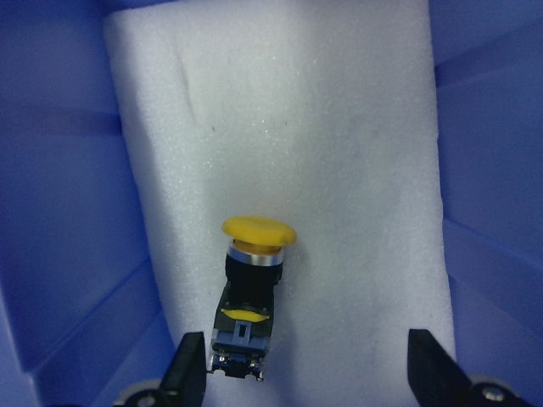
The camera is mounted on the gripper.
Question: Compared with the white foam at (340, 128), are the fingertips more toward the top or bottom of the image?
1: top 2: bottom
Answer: 2

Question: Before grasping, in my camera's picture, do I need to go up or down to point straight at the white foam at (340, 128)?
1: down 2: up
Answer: 2

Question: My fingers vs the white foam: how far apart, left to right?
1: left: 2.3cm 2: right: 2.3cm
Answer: 2

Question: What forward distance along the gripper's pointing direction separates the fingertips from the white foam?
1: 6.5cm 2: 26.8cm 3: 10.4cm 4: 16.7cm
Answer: 1

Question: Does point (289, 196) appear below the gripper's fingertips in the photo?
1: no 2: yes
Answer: 1

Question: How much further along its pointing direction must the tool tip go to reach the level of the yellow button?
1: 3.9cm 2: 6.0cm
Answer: 1

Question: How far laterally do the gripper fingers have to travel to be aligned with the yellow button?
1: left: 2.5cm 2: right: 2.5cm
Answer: 1

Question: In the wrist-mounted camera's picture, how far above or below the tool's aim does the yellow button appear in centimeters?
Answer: up: 0.9cm

